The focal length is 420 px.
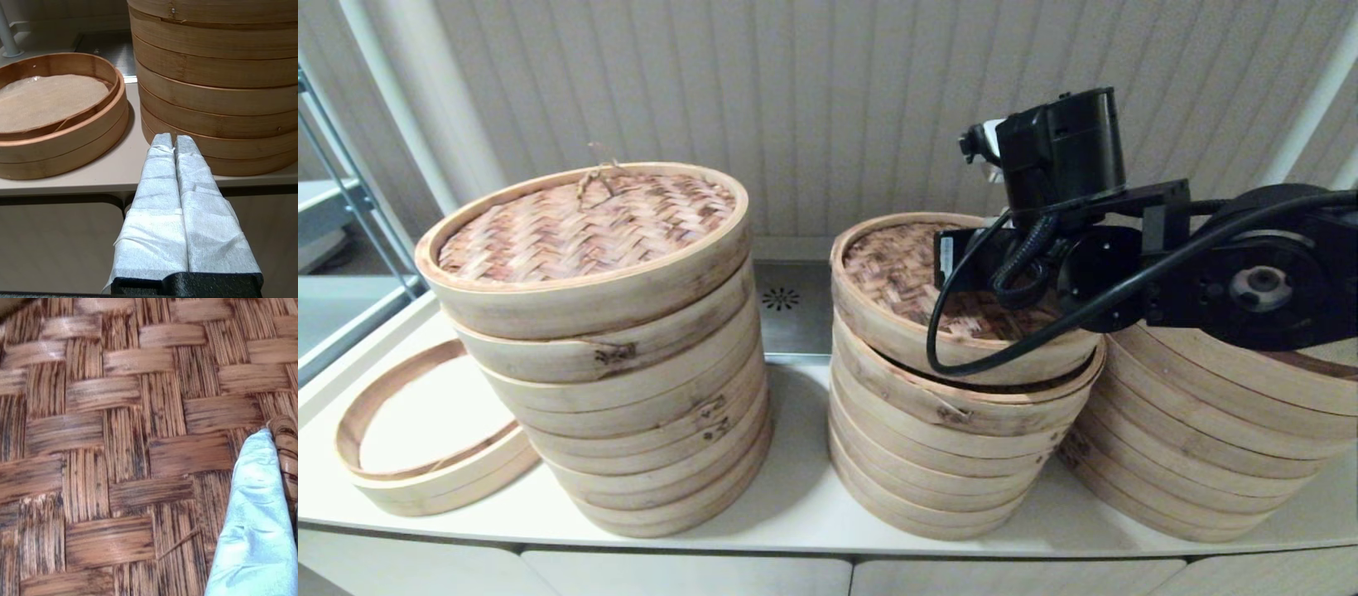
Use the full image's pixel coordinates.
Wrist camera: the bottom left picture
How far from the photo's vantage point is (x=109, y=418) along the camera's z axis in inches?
6.03

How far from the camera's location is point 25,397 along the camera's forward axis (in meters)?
0.162

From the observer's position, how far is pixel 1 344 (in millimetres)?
177

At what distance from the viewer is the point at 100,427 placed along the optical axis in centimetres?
15.2

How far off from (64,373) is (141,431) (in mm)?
39

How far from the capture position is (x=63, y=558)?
130 millimetres

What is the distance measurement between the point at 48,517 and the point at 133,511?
0.025 metres

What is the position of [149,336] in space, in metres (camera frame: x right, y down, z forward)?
(0.001, -0.043, 0.172)

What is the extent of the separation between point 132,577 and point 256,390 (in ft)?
0.257

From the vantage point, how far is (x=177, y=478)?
13.8 cm

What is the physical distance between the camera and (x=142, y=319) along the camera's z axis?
0.176m

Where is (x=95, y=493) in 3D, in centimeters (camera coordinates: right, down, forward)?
(-1.6, 1.5, 13.9)

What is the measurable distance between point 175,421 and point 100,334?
5.1 cm

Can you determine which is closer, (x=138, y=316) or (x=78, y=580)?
(x=78, y=580)

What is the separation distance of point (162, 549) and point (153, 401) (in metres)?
0.055

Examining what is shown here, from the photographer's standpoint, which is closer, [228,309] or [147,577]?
[147,577]

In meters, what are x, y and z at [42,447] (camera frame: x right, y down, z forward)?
(-0.033, 0.000, 0.150)

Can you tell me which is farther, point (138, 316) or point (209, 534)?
point (138, 316)

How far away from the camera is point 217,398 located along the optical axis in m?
0.153

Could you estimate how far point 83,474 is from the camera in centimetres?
14.3

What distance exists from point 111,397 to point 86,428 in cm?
1.5
